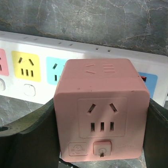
[request] Determine whether the pink cube plug at pixel x=101, y=84 is wider than 10 centimetres. (Y/N)
[reply] N
